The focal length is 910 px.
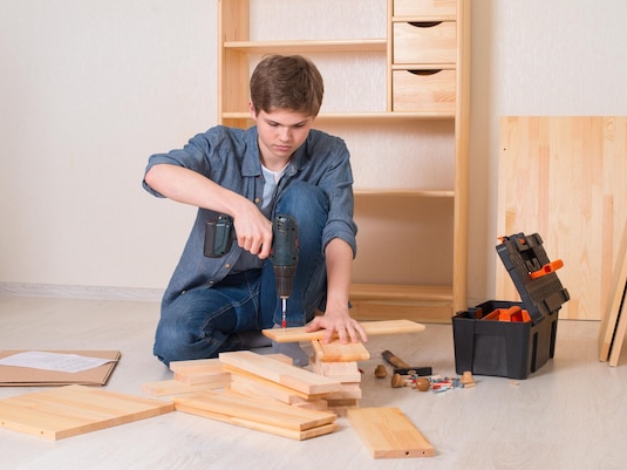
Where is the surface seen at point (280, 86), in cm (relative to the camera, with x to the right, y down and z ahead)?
(-9, -42, 258)

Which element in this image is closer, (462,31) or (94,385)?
(94,385)

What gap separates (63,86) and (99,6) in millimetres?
437

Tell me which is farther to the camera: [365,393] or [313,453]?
[365,393]

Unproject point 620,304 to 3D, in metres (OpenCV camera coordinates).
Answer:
(1.05, 0.24, 3.10)

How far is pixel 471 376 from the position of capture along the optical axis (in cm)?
272

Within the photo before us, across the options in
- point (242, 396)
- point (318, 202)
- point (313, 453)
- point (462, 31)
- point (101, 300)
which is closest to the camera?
point (313, 453)

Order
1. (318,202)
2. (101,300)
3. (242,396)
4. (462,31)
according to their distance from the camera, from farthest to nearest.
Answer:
(101,300), (462,31), (318,202), (242,396)

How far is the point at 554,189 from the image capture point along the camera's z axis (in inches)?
155

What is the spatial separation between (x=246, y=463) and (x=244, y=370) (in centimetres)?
50

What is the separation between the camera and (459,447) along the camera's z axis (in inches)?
83.0

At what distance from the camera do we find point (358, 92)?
4.24m

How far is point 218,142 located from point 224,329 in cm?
61

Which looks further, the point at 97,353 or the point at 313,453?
the point at 97,353

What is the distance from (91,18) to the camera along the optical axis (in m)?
4.52

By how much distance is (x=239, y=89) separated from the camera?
4228 millimetres

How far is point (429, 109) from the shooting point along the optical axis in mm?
3793

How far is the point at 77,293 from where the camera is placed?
4630mm

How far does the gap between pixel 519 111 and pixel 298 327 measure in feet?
5.92

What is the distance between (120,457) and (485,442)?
845 millimetres

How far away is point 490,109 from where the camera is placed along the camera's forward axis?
4.07 m

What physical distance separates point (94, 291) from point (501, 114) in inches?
85.9

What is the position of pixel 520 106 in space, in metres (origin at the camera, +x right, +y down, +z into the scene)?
(0.92, -0.57, 4.03)
